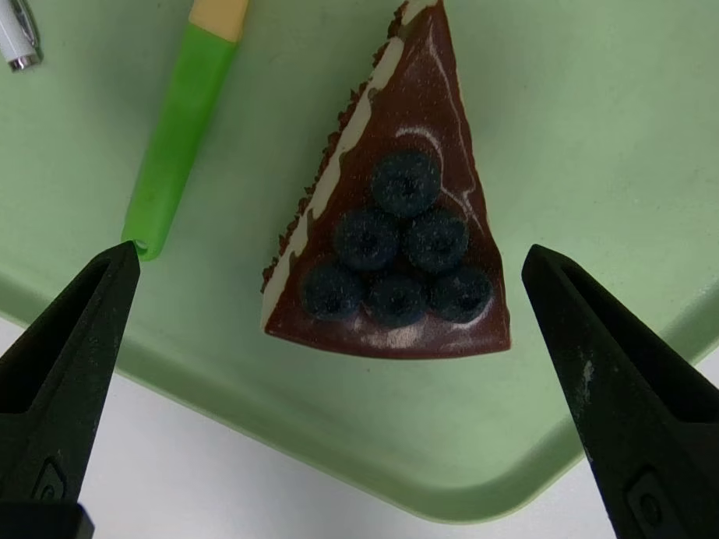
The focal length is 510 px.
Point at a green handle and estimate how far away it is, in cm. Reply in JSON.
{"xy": [203, 57], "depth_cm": 13.8}
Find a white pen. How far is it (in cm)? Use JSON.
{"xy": [16, 24], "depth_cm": 14.4}
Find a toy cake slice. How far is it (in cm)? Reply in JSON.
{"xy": [383, 275], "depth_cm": 12.5}
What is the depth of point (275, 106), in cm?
15.5
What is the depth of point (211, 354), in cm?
19.8
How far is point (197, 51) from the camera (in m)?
0.137
